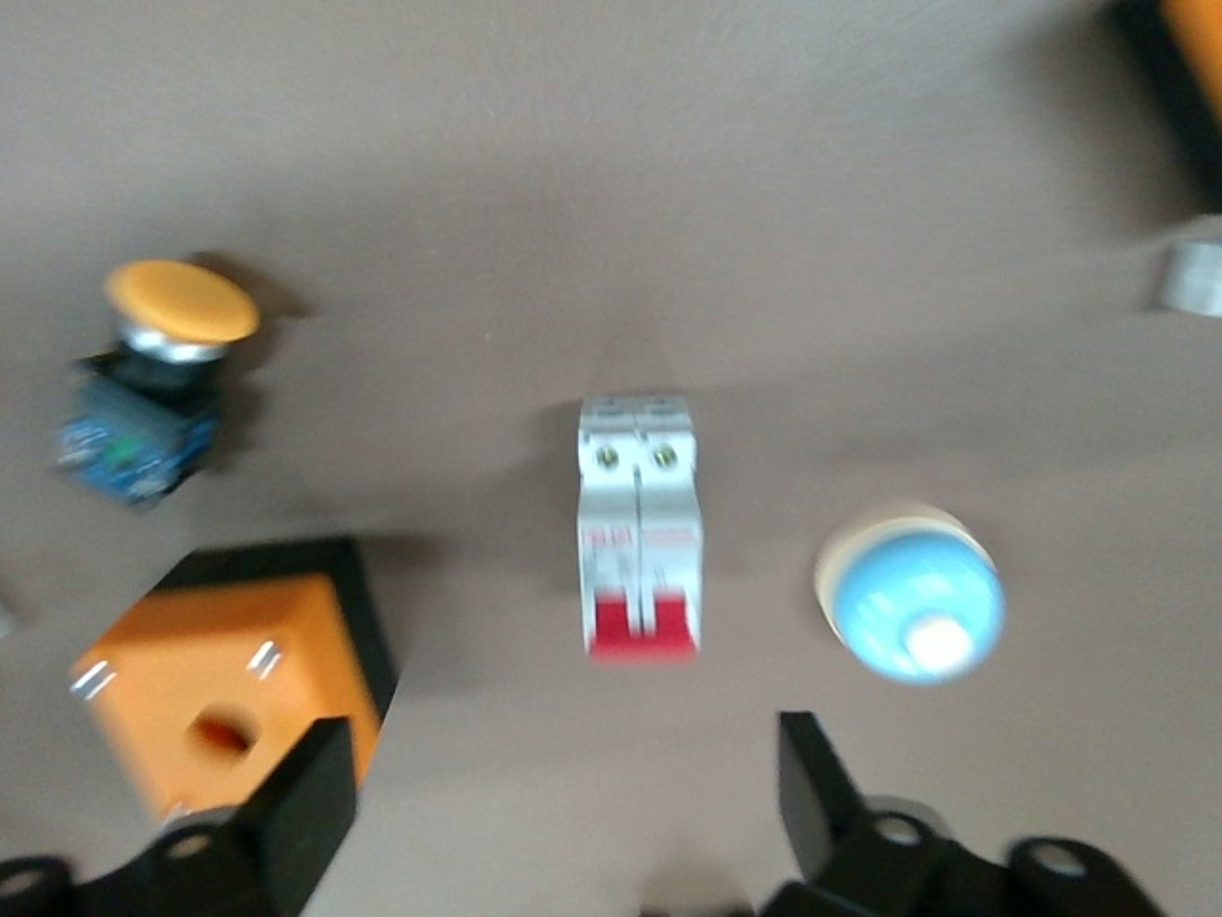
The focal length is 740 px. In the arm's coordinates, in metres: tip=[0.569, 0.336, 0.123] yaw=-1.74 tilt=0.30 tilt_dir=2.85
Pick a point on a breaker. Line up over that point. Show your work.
Breaker: at (640, 554)
Spot straight below the gripper: (584, 575)
Offset right in the picture: about 0.017 m
Offset up in the picture: about 0.007 m
Picture right, in the arm's axes = (cos(yaw), sin(yaw)) = (cos(-1.74), sin(-1.74)) = (-0.168, -0.986)
Picture up, in the arm's axes = (-sin(yaw), cos(yaw)) = (0.986, -0.168)
Move = offset right * picture right + offset up * picture up = 0.017 * (-0.168, -0.986) + 0.007 * (0.986, -0.168) = (0.004, -0.018) m
Goal = tip + move = (0.569, 0.336) + (0.004, -0.018) = (0.573, 0.318) m
Length of the move = sqrt(0.004^2 + (-0.018)^2) = 0.018 m
Lined up before the move (within 0.02 m)? 0.018 < 0.02, so yes
